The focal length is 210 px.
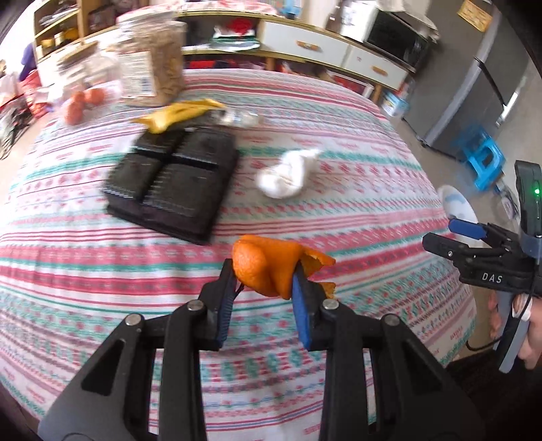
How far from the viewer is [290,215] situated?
200 mm

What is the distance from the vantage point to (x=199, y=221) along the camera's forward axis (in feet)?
0.47

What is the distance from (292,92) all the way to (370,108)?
207mm

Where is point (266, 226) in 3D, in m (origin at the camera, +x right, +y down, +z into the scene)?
(0.004, 0.011, 0.189)

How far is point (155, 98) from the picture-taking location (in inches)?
9.48

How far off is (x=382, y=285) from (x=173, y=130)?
25.9cm

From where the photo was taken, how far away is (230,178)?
19.9 cm

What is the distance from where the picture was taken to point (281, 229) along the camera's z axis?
0.624ft

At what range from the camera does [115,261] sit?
0.14m

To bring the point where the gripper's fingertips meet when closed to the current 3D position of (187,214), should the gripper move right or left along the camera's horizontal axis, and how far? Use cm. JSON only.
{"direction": "left", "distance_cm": 5.3}

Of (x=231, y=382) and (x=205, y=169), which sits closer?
(x=231, y=382)

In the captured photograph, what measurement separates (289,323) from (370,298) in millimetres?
84

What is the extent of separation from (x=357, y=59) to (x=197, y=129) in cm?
118.3

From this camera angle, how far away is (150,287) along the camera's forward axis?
138 millimetres

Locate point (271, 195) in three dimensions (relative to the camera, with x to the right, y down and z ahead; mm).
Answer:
(8, -16, 192)

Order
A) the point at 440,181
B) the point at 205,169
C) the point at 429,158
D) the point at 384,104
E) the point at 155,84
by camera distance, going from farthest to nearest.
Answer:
the point at 384,104, the point at 429,158, the point at 440,181, the point at 155,84, the point at 205,169

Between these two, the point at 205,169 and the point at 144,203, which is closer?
the point at 144,203

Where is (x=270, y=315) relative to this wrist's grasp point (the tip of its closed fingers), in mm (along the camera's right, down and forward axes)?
(7, 44, 17)

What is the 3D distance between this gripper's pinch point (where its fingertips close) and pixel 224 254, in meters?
0.05

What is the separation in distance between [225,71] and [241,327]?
424 millimetres

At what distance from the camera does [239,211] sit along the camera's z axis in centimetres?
19.1

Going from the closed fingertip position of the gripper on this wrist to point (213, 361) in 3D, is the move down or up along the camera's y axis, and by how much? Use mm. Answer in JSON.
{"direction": "down", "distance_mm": 69}

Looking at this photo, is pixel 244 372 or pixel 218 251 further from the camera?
pixel 218 251

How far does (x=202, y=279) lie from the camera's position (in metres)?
0.15

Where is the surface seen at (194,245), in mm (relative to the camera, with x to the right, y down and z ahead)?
(-56, 26, 163)

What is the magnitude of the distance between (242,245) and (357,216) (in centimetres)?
15.9

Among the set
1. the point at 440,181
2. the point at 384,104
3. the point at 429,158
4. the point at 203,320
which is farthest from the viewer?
the point at 384,104
